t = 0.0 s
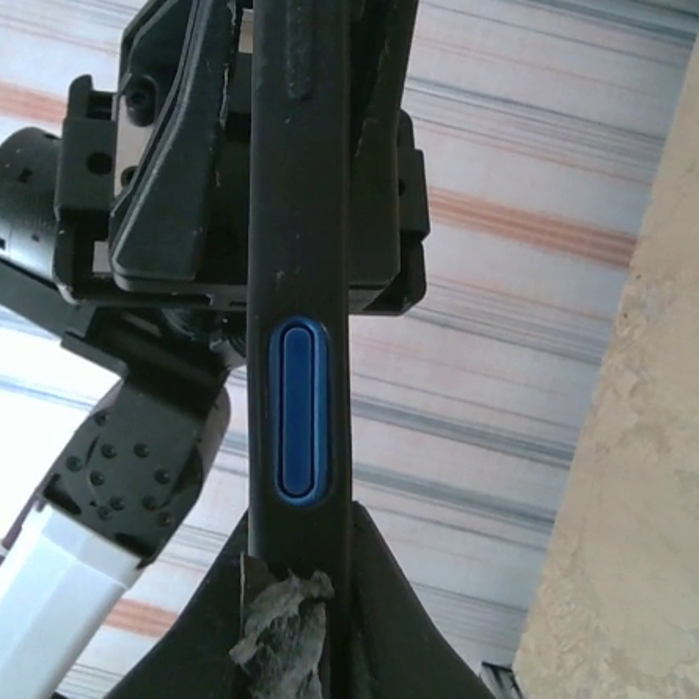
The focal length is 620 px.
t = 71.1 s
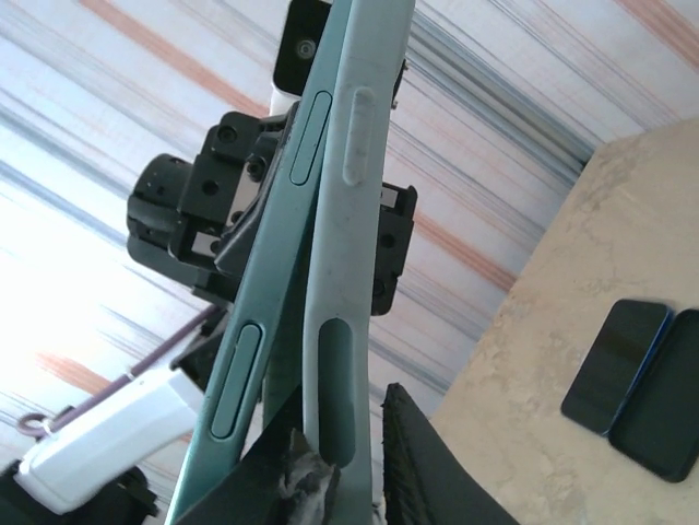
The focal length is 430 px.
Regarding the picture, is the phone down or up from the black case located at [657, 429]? up
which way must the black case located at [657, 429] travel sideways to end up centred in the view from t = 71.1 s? left
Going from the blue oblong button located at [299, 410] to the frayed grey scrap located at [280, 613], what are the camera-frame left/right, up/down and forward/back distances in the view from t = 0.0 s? left 0.1 inches, down 0.8 inches, back 0.3 inches
